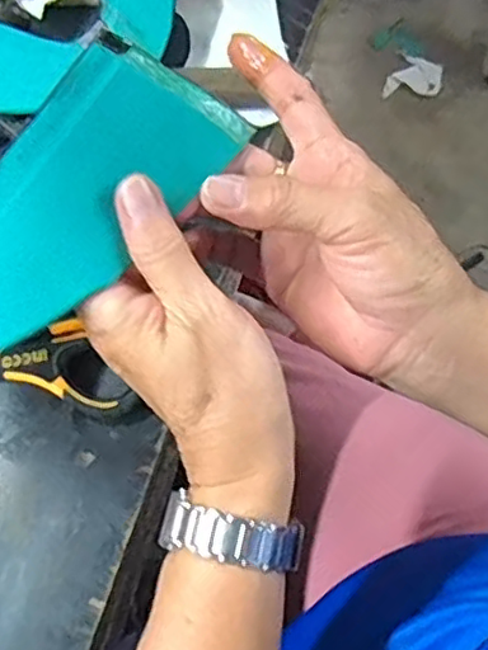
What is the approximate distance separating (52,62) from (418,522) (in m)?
0.354

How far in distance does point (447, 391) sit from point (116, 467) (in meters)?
0.167

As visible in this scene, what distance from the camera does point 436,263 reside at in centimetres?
28.8

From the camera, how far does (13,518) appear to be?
365 mm

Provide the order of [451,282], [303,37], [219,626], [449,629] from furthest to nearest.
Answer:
[303,37] → [449,629] → [451,282] → [219,626]

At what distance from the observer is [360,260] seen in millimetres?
284

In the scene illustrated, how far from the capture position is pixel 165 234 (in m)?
0.276

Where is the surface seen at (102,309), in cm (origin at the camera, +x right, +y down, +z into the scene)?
(-5.3, -0.6, 27.3)

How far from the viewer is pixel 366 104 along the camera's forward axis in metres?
1.365

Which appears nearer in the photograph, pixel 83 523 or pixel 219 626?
pixel 219 626

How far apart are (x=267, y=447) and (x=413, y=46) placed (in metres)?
1.275

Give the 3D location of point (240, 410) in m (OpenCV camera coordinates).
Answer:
(-0.001, 0.031, 0.269)

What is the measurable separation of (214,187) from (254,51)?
0.093 meters

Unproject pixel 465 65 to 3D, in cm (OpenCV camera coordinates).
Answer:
(40.8, -47.9, 135.9)

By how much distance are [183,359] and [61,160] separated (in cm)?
8.7

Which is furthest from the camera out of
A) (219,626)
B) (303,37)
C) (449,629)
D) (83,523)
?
(303,37)

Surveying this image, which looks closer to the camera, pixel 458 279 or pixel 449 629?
pixel 458 279

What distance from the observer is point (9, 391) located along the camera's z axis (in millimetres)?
385

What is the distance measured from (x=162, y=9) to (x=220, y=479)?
0.284 meters

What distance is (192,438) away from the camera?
27.4 cm

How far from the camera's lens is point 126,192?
0.896 feet

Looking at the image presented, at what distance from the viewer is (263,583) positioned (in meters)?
0.270

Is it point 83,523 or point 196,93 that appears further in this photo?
point 83,523
